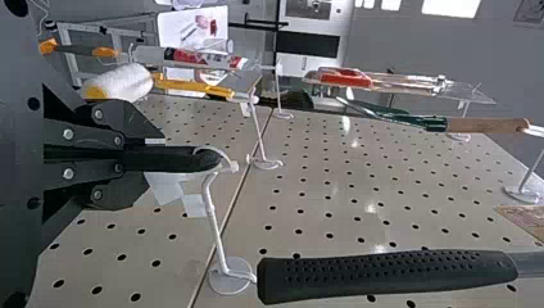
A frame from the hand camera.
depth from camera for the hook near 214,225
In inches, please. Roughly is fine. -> It's roughly 7 inches from the lens.
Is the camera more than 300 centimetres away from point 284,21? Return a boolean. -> true
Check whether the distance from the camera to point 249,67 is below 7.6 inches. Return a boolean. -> false
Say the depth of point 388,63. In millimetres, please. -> Close to 3235 millimetres.
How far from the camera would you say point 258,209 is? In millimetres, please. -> Its depth is about 287 millimetres.
